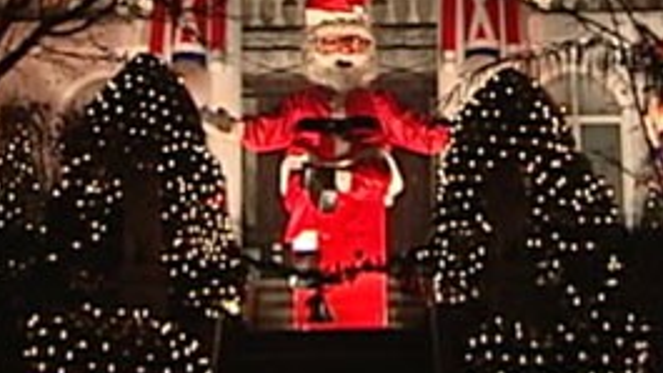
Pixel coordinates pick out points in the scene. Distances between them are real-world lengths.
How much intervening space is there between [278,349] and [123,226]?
7.96 feet

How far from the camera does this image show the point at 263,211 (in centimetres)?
1994

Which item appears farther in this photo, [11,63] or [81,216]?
[81,216]

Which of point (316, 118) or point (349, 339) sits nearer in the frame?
point (349, 339)

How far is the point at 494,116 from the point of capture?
12.3 metres

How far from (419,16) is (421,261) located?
742 cm

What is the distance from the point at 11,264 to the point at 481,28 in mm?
7887

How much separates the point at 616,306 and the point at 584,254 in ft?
1.68

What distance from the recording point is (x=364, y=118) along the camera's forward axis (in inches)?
639

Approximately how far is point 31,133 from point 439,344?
5.80 meters

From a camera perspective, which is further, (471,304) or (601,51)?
(601,51)

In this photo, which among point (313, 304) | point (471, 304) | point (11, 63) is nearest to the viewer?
point (11, 63)

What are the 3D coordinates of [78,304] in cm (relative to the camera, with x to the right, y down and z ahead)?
(-196, 91, 1111)

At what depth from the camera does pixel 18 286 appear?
11.6 meters

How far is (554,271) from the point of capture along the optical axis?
11.1 m

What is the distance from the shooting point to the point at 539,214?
11.7m

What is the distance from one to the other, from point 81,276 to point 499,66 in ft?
17.7

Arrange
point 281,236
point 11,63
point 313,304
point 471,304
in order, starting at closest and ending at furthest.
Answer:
point 11,63
point 471,304
point 313,304
point 281,236

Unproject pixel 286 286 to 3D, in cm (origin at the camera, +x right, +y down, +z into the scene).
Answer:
(-55, 122, 1757)

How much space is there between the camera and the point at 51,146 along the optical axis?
16033mm

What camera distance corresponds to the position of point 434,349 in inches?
507

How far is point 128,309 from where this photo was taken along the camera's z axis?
11.1 metres

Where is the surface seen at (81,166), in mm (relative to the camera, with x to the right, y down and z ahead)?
(-2142, -173, 12194)
